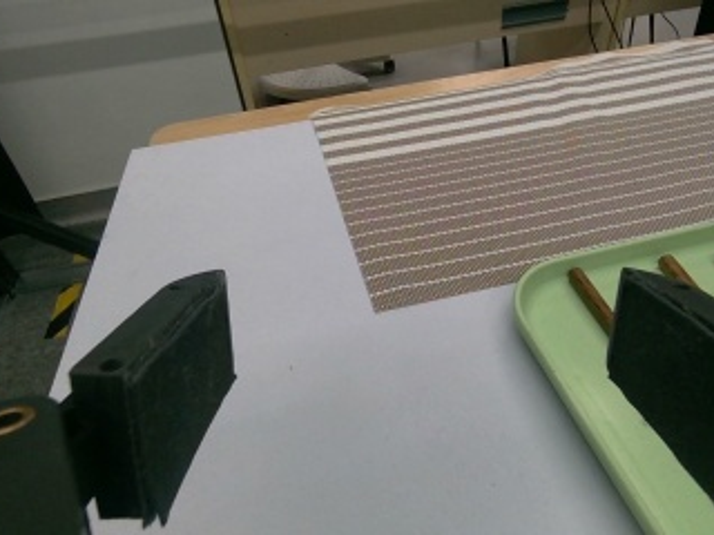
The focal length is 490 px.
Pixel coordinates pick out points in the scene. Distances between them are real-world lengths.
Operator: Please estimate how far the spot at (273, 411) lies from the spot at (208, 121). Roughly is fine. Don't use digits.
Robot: thirty-seven centimetres
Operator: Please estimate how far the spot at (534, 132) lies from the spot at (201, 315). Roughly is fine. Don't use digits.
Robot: thirty-four centimetres
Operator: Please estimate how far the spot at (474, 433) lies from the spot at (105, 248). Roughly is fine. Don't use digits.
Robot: twenty-four centimetres
